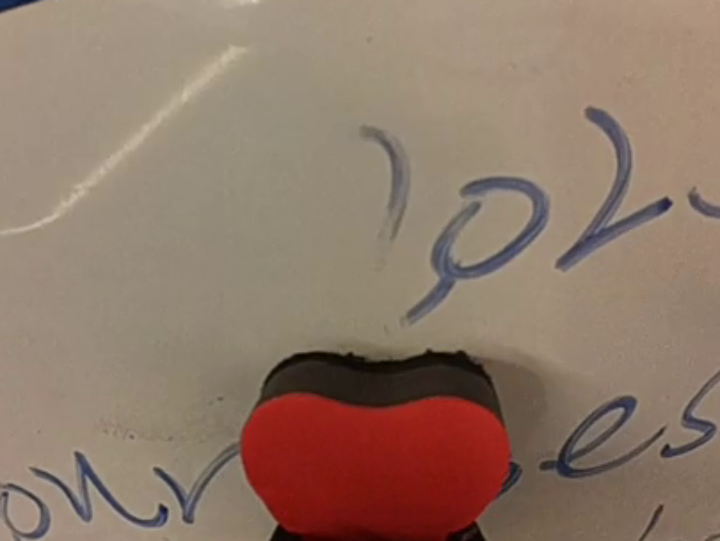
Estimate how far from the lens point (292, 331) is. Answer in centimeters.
9 cm.
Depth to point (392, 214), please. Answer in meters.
0.09 m.
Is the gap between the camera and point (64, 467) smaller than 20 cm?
Yes.
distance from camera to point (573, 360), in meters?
0.10 m.
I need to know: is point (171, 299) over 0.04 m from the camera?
Yes.
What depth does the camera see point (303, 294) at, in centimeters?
9 cm.
